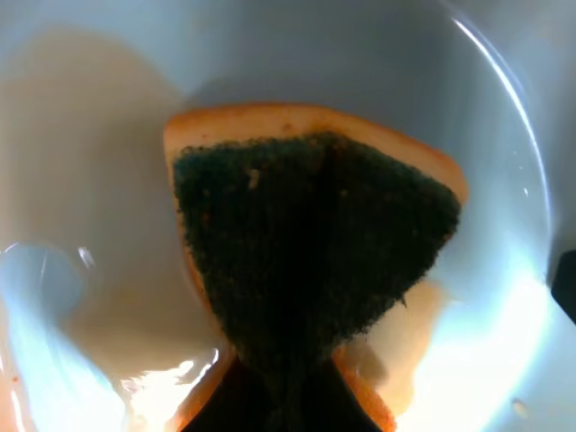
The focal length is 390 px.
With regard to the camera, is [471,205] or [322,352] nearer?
[322,352]

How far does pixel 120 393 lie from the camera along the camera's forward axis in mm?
100

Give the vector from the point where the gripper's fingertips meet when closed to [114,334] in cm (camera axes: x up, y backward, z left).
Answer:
(0.4, -0.2, 4.1)

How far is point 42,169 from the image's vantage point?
0.085 meters

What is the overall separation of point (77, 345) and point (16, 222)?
0.110 ft

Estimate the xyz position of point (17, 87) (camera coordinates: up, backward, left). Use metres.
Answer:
(0.026, -0.078, 0.055)

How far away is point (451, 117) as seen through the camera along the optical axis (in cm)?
9.7

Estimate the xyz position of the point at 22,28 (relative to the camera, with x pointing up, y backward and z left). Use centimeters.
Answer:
(3.6, -7.4, 5.1)

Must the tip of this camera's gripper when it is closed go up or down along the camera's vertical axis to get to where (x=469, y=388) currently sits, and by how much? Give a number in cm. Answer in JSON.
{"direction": "down", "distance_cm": 1.9}

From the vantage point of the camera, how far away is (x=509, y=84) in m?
0.095

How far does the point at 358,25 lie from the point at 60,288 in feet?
0.302

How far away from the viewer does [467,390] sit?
0.392ft

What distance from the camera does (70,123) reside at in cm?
8.4

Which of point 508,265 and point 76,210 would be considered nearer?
point 76,210

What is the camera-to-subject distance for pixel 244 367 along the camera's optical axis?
7.4 centimetres

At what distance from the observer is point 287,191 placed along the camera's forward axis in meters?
0.088

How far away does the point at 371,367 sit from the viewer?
0.111 meters

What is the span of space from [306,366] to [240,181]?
0.134 feet

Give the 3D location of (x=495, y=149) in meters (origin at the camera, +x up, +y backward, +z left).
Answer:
(0.017, -0.100, -0.053)

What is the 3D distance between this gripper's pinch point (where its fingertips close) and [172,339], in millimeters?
27

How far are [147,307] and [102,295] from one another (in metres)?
0.011

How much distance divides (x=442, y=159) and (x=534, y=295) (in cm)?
5.1

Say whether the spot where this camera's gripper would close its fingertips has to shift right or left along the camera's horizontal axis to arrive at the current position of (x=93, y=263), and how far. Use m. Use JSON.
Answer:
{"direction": "left", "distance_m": 0.045}
